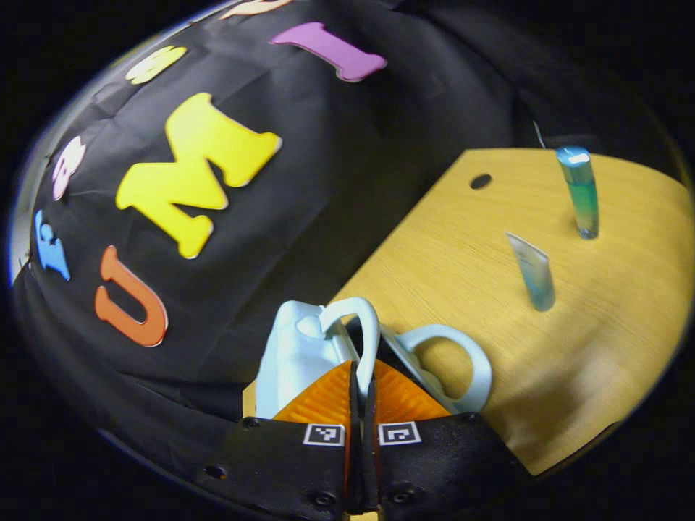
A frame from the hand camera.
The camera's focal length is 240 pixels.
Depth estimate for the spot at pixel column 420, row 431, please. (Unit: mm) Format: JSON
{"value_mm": 57}
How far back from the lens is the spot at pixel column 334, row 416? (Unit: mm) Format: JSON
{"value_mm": 76}
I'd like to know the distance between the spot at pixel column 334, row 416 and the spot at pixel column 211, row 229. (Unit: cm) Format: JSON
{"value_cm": 47.9}
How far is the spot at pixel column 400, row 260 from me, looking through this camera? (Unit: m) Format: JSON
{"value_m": 0.462}
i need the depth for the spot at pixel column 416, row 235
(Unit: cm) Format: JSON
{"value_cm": 47.0}
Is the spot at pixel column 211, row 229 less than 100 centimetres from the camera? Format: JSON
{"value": true}
